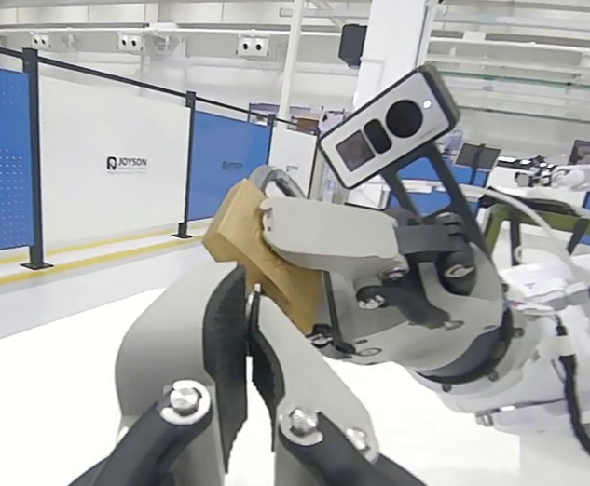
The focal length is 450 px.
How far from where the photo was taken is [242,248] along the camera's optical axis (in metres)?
0.150

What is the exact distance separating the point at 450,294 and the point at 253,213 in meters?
0.098

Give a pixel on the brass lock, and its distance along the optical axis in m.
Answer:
[242, 239], 0.152 m

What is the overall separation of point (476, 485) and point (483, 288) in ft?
0.958

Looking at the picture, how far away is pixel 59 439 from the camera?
0.355 metres

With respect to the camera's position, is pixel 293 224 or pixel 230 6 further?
pixel 230 6

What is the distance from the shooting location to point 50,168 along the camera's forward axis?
2.438 metres

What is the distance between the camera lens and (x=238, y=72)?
22.151 ft

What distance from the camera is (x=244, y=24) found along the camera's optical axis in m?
6.706

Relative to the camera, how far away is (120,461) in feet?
0.245

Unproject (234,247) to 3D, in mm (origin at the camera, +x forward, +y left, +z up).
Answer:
(150, 20, -1)

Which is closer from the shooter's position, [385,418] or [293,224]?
[293,224]

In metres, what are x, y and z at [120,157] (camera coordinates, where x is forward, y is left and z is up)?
(2.889, 1.124, 0.551)

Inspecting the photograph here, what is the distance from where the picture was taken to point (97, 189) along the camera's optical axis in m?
2.785

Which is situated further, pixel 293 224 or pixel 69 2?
pixel 69 2

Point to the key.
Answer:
(253,290)

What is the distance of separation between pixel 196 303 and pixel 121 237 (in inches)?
126.20

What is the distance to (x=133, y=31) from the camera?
6.833m

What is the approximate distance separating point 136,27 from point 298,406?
7.842m
